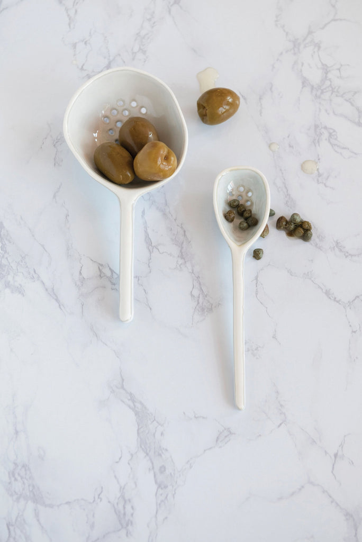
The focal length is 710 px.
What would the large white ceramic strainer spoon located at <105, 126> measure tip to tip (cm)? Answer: 15.0 centimeters
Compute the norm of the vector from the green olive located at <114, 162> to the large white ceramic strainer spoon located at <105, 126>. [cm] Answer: 3.4 centimeters
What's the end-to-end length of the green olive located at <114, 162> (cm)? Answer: 2.7 centimeters
